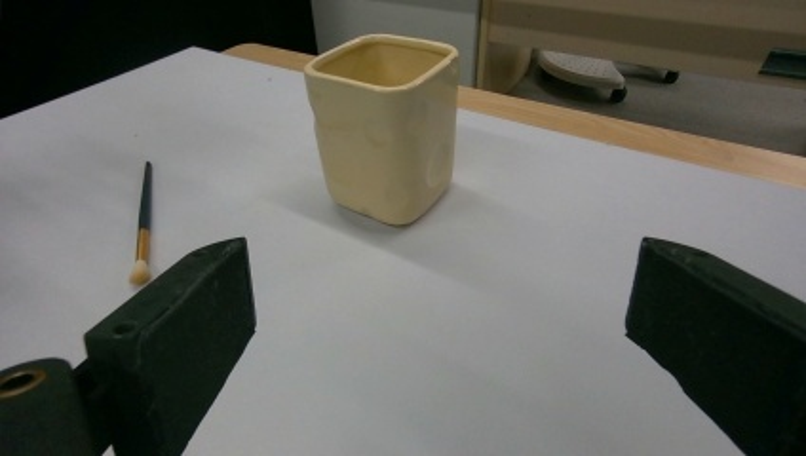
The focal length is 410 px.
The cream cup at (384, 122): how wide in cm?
9.7 centimeters.

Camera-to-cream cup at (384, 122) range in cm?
24.0 centimeters.

